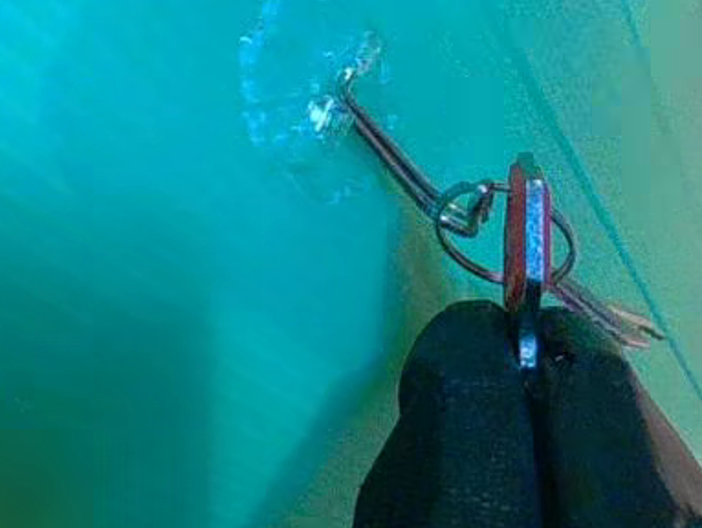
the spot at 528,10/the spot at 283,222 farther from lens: the spot at 528,10
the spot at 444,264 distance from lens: 116 mm
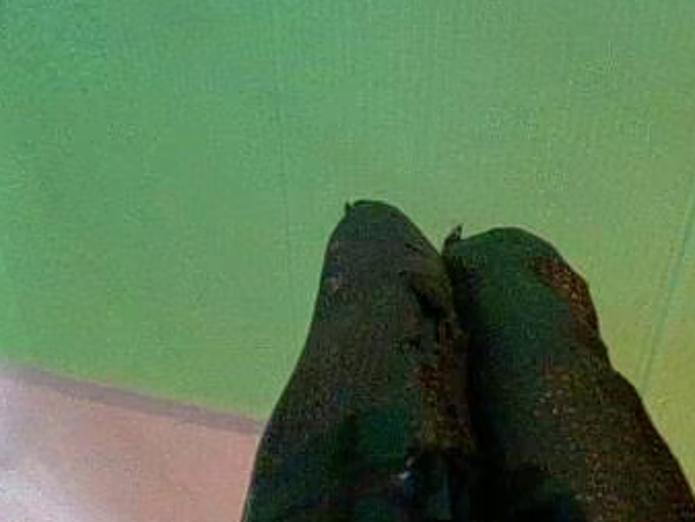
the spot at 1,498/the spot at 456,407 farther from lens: the spot at 1,498
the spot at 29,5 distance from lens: 242 mm
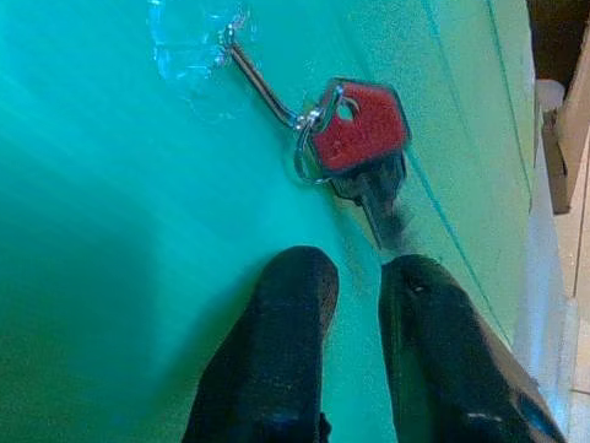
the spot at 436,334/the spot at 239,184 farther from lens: the spot at 239,184
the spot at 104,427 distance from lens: 75 mm
